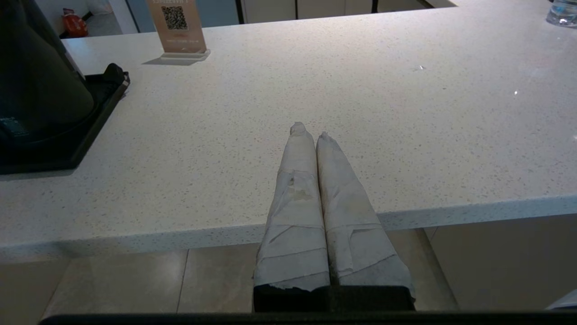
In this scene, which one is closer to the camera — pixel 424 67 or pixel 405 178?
pixel 405 178

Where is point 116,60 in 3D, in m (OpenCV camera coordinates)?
(-0.369, -0.224, 0.616)

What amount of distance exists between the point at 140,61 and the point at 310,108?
0.399m

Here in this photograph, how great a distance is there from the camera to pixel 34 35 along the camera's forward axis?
1.175 feet

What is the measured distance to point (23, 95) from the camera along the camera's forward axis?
14.41 inches

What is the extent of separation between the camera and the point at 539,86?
0.466 m

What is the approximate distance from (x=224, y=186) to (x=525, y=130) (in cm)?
40.8

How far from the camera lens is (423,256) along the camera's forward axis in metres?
1.181

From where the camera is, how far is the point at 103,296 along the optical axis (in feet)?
3.720

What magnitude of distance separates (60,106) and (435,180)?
1.648 feet

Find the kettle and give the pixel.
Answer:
(31, 67)

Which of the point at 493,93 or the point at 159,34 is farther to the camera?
the point at 159,34

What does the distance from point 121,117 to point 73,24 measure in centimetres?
344.9

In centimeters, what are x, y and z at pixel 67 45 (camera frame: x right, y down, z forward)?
(-53.0, -28.7, 68.7)

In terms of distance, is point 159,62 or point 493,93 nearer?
point 493,93

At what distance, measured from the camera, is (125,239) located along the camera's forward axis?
31.2 cm

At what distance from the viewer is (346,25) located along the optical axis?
678 millimetres

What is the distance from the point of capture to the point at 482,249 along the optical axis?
33.89 inches
